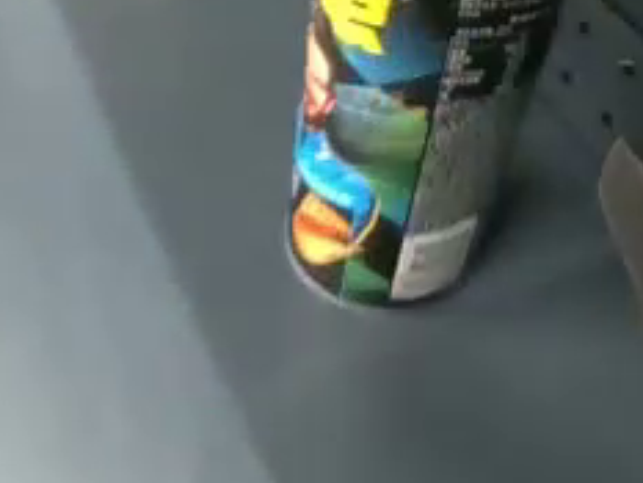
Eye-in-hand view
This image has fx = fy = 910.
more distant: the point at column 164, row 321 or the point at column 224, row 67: the point at column 224, row 67
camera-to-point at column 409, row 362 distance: 12.2 in
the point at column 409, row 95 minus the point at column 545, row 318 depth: -3.7 in
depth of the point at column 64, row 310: 12.3 in
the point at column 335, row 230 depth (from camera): 11.2 in
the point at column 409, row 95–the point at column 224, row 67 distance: 7.2 in
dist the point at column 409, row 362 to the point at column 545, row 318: 2.0 in
